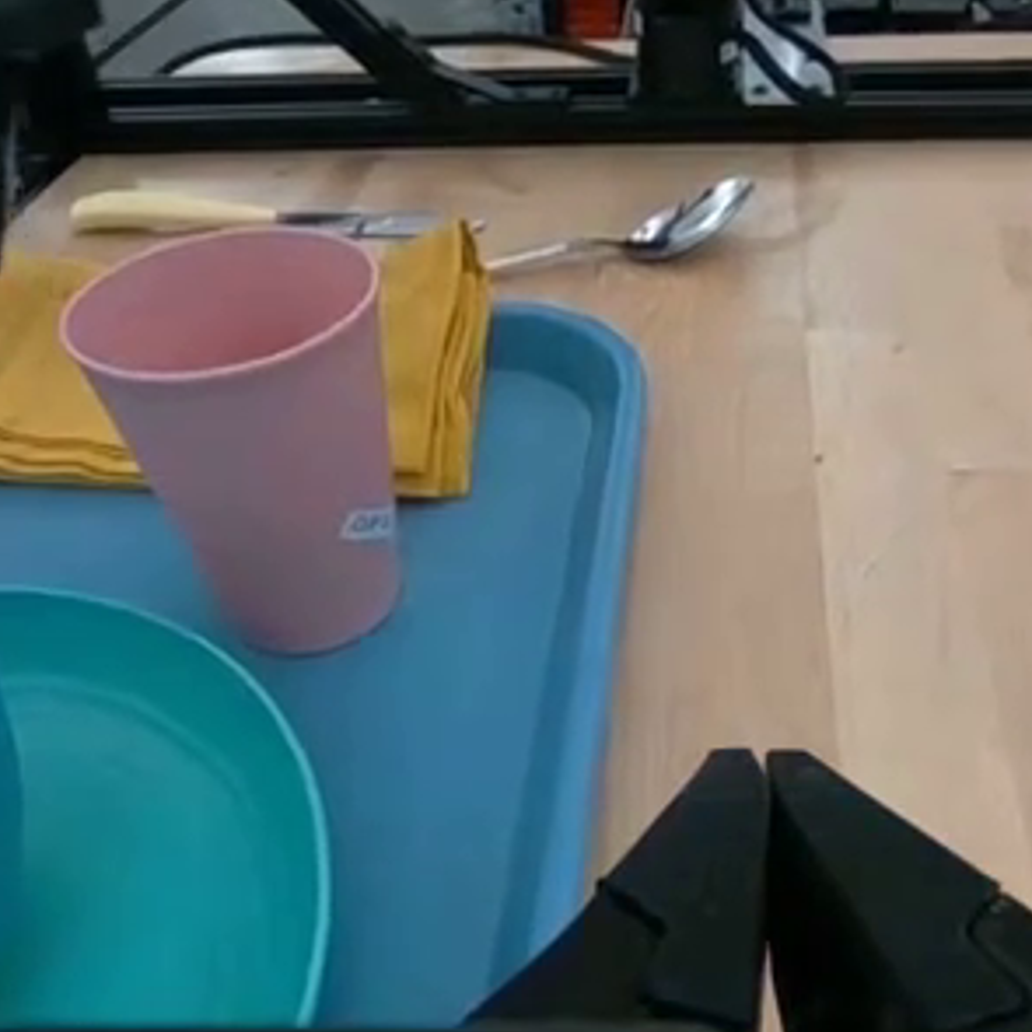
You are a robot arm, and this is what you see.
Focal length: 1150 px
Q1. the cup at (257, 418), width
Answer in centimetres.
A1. 6.3

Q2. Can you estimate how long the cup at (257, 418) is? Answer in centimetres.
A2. 11.6

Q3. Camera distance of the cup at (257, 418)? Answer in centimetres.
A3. 27.8

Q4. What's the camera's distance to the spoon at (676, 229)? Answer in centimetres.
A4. 54.1

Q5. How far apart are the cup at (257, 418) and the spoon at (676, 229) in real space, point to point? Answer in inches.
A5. 12.4

